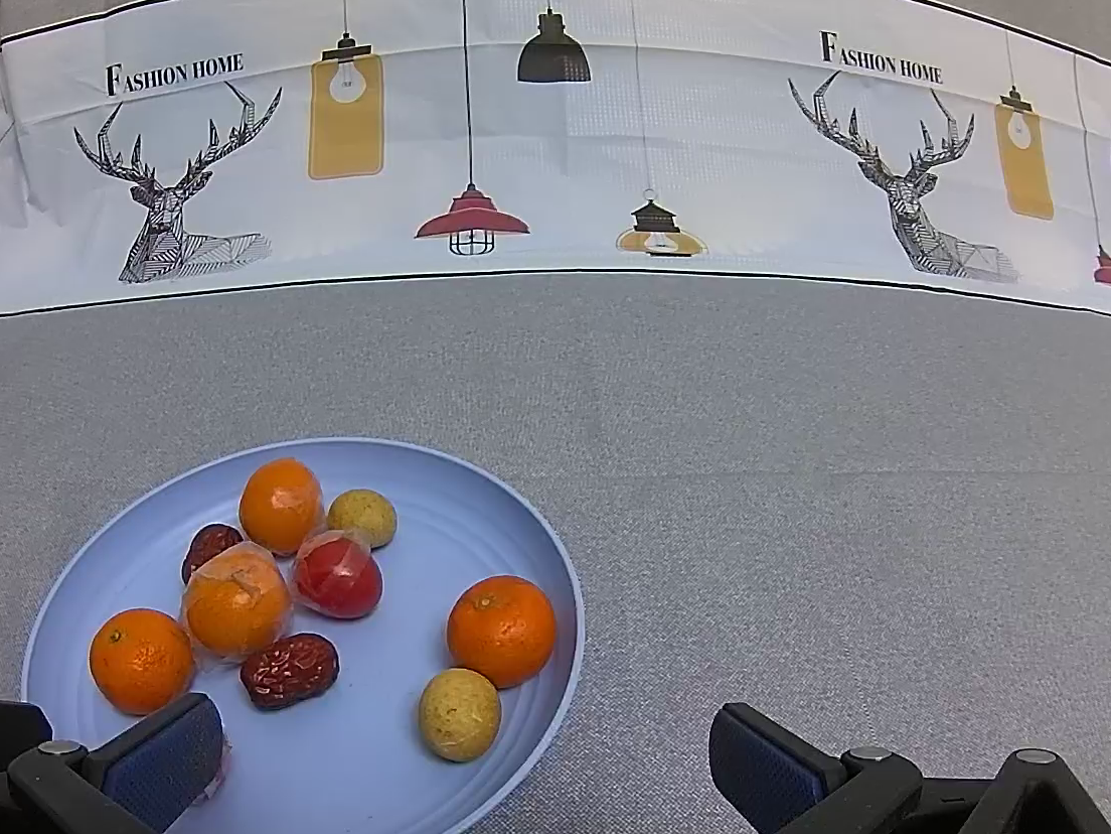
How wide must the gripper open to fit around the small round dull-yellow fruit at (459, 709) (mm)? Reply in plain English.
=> About 25mm.
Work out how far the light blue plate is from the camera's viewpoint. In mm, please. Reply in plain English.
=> I'd estimate 224mm.
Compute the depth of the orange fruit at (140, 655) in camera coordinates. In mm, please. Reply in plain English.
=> Depth: 233mm.
